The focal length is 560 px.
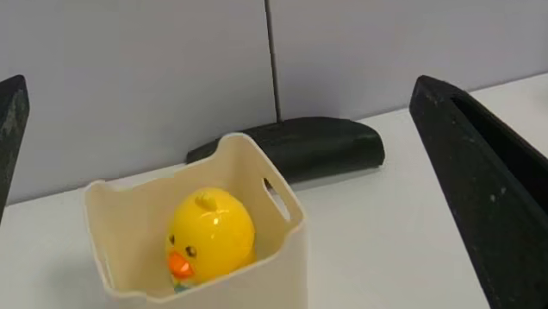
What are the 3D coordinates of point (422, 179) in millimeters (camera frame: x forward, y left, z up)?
(517, -126, -20)

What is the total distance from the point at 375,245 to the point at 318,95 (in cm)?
16.2

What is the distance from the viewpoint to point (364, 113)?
586mm

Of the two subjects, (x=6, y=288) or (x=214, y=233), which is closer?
(x=214, y=233)

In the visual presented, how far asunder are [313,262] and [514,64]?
309 mm

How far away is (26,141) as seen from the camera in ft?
1.631

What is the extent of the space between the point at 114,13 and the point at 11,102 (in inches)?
14.45

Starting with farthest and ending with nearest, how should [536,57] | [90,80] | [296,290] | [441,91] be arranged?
[536,57] > [90,80] > [296,290] > [441,91]

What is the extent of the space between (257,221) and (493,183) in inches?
11.11

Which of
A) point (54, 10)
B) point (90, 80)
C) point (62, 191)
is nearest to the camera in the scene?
point (54, 10)

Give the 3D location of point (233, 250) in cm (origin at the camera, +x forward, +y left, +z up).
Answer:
(34.1, 2.5, -5.7)

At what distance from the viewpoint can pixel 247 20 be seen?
1.594 ft

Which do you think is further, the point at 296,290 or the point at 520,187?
the point at 296,290

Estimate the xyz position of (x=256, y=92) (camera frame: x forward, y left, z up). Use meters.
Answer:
(0.535, 0.018, 0.059)

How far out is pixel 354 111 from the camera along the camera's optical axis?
1.908 feet

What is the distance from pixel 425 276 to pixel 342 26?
0.734 feet

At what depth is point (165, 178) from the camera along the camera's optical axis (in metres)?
0.368

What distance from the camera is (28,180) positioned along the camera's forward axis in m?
0.525

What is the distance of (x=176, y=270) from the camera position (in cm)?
34.2

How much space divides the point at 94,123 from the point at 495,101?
0.394 meters

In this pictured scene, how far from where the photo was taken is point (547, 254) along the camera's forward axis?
0.088 m

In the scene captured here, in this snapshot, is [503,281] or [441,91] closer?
[503,281]

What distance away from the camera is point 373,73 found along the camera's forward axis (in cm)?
55.8
